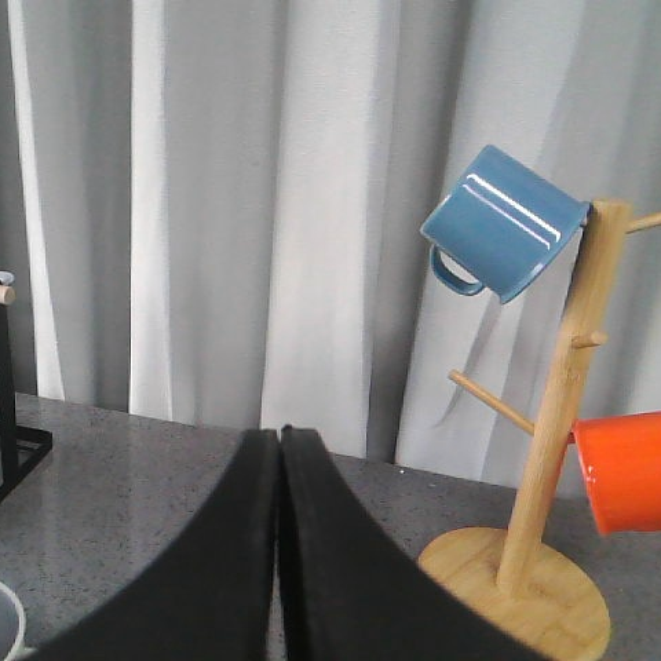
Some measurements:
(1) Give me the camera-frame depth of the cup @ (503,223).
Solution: 37.2 centimeters
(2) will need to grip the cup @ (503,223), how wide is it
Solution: 6.6 centimeters
